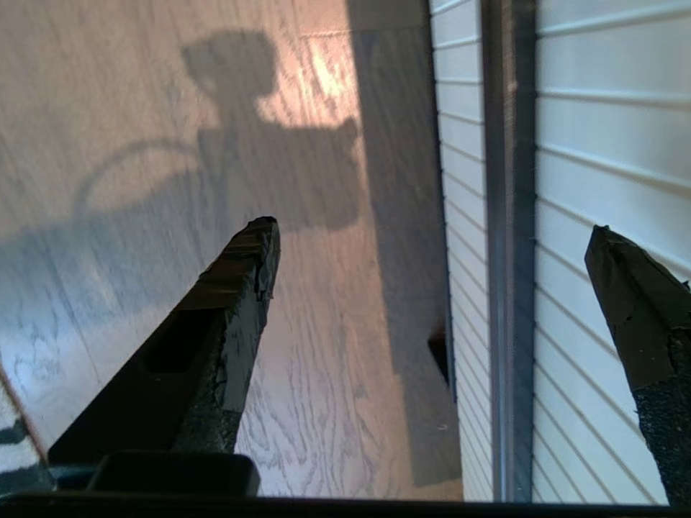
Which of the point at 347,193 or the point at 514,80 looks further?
the point at 347,193

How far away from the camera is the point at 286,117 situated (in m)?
0.44

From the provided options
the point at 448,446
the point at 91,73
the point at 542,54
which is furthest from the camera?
the point at 448,446

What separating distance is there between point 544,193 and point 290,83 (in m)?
0.31

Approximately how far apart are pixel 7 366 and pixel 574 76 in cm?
57.7

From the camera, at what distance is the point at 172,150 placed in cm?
44.4

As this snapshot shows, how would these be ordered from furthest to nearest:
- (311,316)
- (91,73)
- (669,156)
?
(311,316), (91,73), (669,156)

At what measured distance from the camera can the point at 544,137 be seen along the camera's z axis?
0.600 feet

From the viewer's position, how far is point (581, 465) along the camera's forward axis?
0.637ft

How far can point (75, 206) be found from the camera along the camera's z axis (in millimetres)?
455

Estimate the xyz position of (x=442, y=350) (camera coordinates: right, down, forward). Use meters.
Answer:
(0.113, 0.105, 0.528)

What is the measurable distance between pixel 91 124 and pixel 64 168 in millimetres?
49

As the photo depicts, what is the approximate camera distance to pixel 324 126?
0.45 meters

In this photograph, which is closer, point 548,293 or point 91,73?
point 548,293

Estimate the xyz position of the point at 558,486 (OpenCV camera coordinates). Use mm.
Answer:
(106, 114, 220)

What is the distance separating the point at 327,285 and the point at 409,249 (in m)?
0.10

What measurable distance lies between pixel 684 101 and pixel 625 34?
32 millimetres

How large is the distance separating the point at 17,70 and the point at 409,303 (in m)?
0.42

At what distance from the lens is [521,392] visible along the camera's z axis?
0.23 meters

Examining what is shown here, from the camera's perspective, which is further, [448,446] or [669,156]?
[448,446]

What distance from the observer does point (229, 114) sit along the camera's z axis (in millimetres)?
437

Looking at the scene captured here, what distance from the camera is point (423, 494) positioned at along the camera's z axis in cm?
62.8

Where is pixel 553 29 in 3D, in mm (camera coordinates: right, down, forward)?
(78, -86, 165)
